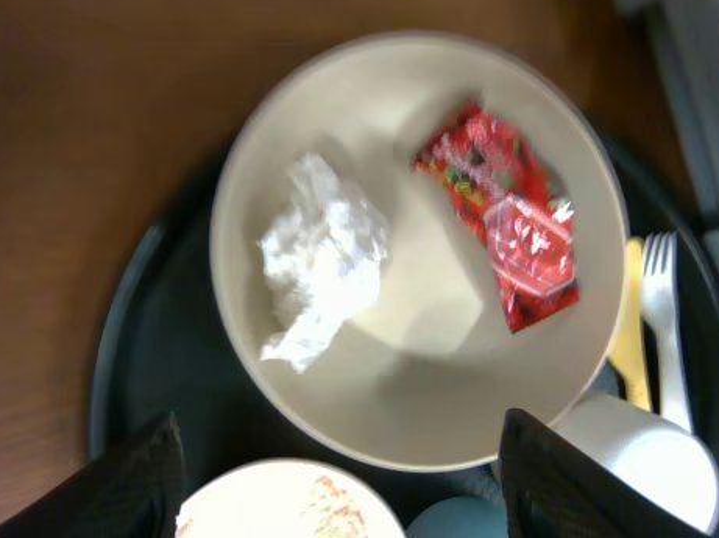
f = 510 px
In which direction and by how much should the end effector translate sideways to align with the shallow black tray at (167, 367)? No need to be exact.
Answer: Left by 9cm
alignment move for the red snack wrapper at (476, 155)? No need to be exact.
Answer: Right by 7cm; up by 0cm
Tell me the distance from the viewpoint to the red snack wrapper at (476, 155). No need to be exact.
Answer: ~27cm
The white fork at (660, 306), left or right of the fingertips, and how much? No need to be exact.
Answer: Right by 19cm
What is the projected distance from the fingertips to the white fork at (660, 306) along the approach direction? No need to be exact.
Answer: ~19cm
Along the direction of approach, how far does the shallow black tray at (167, 367) lie ahead of the tips? No need to be exact.
Answer: ~14cm
